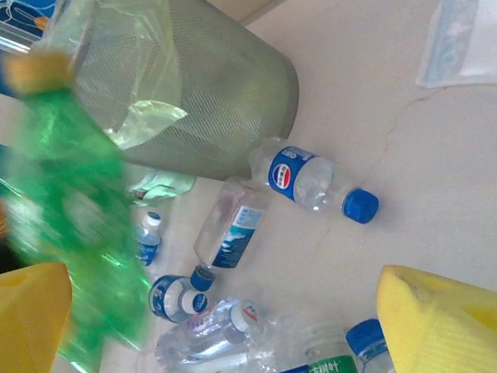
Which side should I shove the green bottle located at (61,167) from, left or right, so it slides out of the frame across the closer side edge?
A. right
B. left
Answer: A
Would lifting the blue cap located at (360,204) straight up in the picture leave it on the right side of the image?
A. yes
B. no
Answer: A
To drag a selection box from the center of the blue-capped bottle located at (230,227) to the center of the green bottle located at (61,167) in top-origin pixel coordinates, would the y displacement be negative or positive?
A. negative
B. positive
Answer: A
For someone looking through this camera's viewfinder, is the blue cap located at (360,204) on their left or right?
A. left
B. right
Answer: B
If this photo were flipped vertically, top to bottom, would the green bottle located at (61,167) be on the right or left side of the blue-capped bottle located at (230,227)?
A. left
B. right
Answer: A
